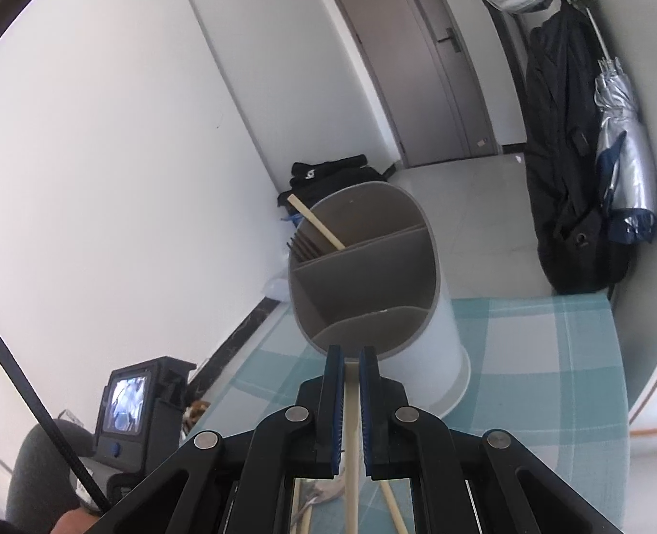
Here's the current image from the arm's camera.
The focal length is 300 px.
Out of the point at (474,242) and the point at (464,448), which is closer in?

the point at (464,448)

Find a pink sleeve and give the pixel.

can't see any pink sleeve

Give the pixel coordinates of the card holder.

not in view

